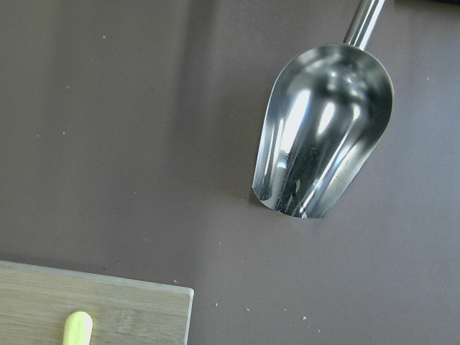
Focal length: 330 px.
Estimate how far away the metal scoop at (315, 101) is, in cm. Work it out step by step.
Real span ~ 9.6 cm
Opposite edges: (272, 90), (388, 122)
Span in the image = sqrt((388 - 272)**2 + (122 - 90)**2) = 120 px
Distance = focal length * real span / span in the image = 330 * 9.6 / 120 = 26.4 cm
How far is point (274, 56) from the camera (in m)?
0.31
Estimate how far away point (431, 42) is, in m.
0.31
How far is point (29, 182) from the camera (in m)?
0.31
